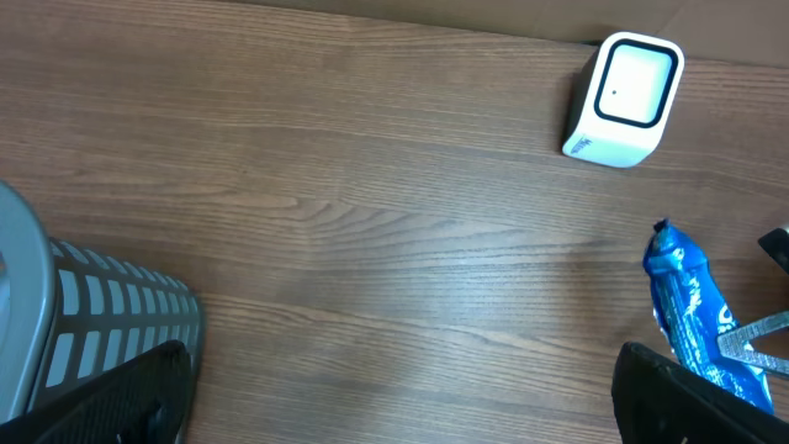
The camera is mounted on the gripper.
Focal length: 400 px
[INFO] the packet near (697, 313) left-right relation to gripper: right
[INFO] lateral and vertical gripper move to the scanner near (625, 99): 9.6 inches to the right, 0.2 inches up
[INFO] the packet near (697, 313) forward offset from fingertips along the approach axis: 6.9 inches
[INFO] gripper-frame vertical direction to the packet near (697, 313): down
